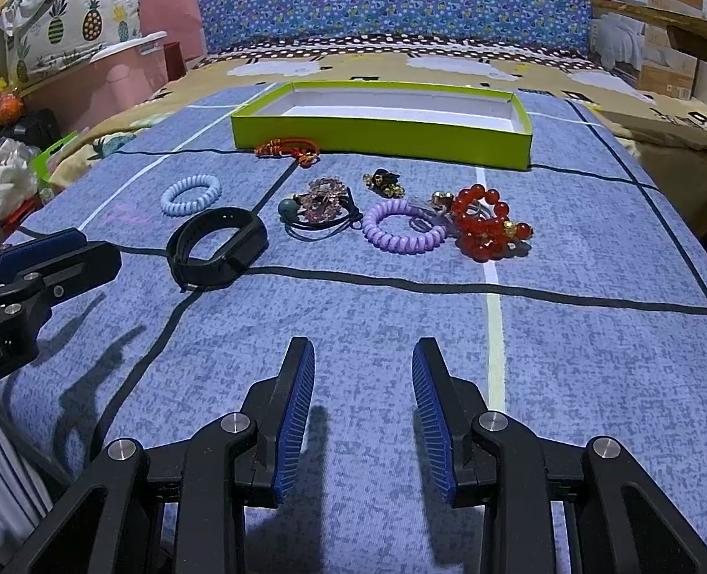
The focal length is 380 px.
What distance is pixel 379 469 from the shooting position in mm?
125

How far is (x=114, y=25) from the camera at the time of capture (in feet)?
2.647

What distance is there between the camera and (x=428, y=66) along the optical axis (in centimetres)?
94.8

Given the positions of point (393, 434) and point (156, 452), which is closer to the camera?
point (156, 452)

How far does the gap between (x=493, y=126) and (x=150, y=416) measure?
15.82 inches

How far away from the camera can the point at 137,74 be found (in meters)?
0.953

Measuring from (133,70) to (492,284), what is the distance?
126.3cm

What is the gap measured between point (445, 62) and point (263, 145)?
3.076 feet

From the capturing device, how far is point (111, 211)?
10.70 inches

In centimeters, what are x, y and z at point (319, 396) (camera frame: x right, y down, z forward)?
(-1.4, 4.4, 15.0)

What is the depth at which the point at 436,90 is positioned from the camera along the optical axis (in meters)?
0.397

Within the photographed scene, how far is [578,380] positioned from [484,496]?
4.12 inches

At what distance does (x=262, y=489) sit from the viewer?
0.067 meters

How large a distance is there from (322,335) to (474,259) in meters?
0.096

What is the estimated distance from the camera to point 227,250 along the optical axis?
0.658 ft

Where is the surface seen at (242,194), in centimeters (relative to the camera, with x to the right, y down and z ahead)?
(-8.5, -7.0, 28.0)

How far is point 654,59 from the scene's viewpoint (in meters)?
0.817

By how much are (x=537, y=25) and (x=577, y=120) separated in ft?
3.983

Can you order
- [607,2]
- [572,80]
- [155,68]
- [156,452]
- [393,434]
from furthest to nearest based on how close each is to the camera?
1. [155,68]
2. [572,80]
3. [607,2]
4. [393,434]
5. [156,452]

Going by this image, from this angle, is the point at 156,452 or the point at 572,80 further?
the point at 572,80

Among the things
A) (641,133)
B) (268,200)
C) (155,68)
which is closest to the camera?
(268,200)

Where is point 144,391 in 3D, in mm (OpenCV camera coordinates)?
(-93, 49, 149)

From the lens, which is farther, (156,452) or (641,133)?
(641,133)
